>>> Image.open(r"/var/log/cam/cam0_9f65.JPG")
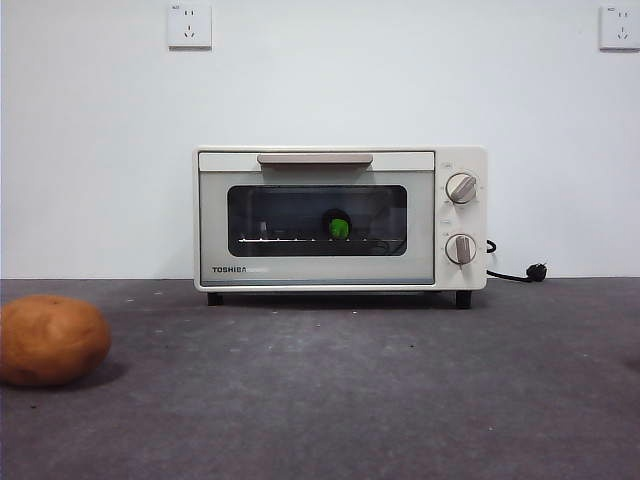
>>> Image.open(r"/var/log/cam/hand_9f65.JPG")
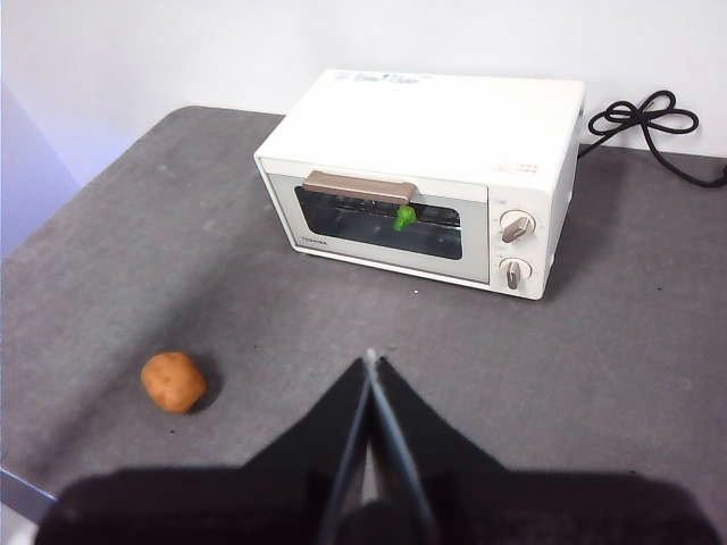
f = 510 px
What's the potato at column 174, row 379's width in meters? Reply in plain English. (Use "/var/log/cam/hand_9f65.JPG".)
The potato at column 174, row 379 measures 0.083 m across.
